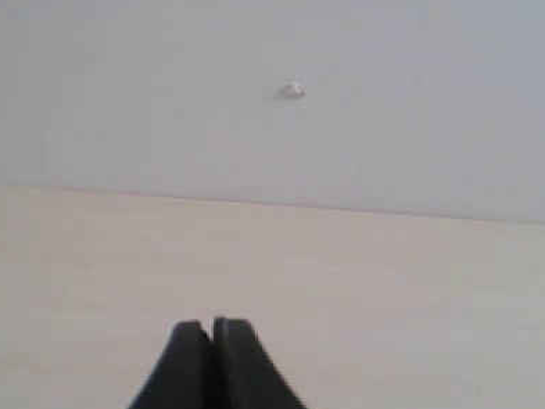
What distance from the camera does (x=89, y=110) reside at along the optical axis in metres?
0.641

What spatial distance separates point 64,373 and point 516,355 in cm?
31.7

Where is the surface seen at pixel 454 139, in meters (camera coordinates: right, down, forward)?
(0.179, -0.065, 0.702)

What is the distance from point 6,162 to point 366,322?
0.379 m

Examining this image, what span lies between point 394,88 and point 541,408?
32.3 centimetres

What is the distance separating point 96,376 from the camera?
0.420 m

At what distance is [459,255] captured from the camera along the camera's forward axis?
0.654 m

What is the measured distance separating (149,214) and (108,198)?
5.1 cm

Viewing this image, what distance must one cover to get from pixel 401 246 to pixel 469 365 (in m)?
0.177

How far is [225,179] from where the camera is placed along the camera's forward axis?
690 mm

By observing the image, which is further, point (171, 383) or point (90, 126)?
point (90, 126)

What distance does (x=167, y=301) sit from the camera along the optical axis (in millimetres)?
510

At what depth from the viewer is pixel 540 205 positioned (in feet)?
2.452

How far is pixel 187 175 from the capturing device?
26.89 inches

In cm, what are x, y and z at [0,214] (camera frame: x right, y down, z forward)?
(-24.7, 0.9, 60.3)

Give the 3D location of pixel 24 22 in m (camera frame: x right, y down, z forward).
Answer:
(-0.224, -0.164, 0.597)

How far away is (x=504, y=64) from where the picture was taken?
2.209 feet

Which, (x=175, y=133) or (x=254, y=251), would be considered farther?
(x=175, y=133)

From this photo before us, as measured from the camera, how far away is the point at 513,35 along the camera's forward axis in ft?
2.172

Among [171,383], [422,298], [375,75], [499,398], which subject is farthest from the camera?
[375,75]

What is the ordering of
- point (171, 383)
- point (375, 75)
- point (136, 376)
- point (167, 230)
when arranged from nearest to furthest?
point (171, 383)
point (136, 376)
point (167, 230)
point (375, 75)

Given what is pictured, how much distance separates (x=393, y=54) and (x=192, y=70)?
0.190 m

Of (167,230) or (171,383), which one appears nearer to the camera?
(171,383)
